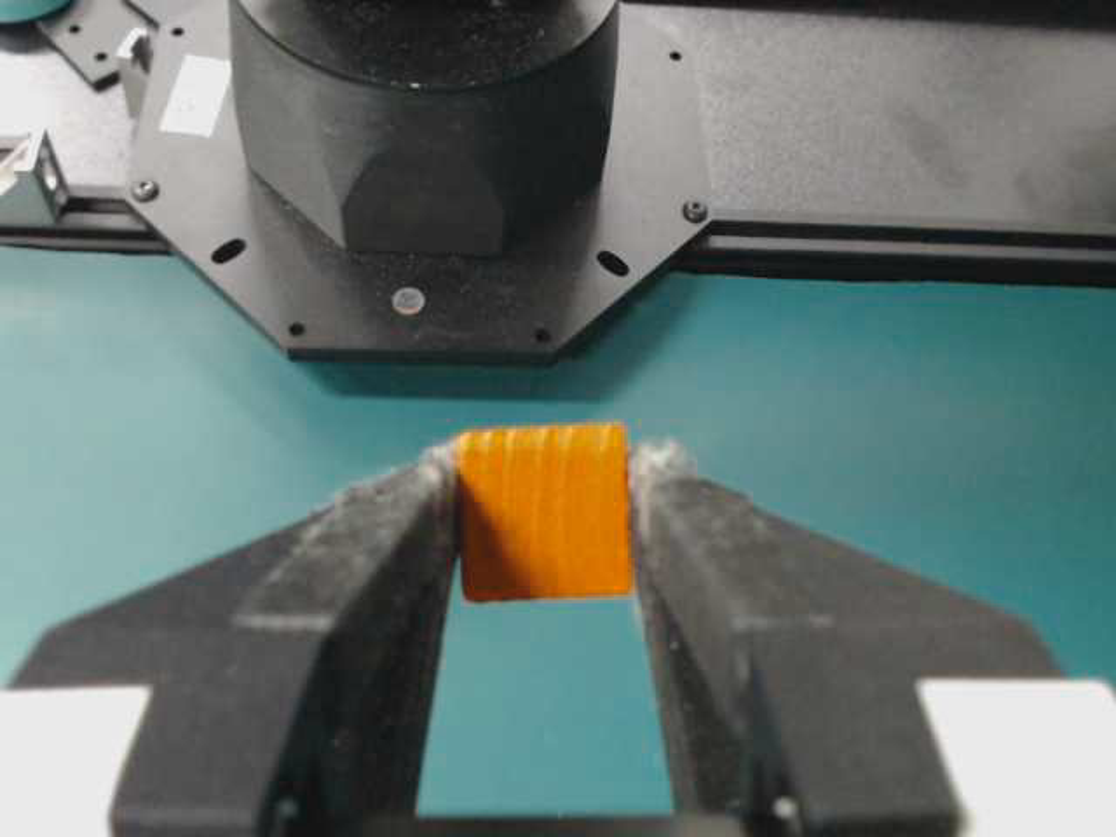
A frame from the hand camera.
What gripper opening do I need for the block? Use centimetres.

2.1 centimeters

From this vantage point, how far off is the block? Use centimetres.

14.2 centimeters

